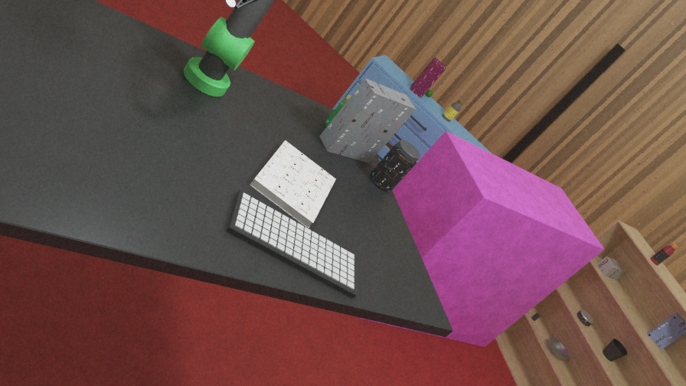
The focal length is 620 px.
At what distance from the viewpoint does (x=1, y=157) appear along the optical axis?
99.1cm

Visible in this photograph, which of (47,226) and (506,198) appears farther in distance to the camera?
(506,198)

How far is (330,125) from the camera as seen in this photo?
1.704 metres

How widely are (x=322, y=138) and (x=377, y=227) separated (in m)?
0.316

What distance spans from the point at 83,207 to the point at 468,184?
5.959ft

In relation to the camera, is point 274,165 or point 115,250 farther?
point 274,165

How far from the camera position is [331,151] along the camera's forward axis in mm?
1702

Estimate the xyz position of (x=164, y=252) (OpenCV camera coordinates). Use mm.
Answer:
(-303, 101, 1062)

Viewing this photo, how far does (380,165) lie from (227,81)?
46.9 centimetres

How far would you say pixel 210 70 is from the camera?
59.08 inches

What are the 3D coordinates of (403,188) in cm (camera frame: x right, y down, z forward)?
(27.9, -2.3, 290.0)

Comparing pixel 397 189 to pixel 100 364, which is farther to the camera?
pixel 397 189

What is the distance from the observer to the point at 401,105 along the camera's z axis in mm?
1671

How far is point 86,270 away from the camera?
213.6 cm

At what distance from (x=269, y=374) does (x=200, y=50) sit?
123.9 centimetres

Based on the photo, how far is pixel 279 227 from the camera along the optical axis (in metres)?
1.289

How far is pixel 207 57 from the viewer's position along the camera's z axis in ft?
4.898
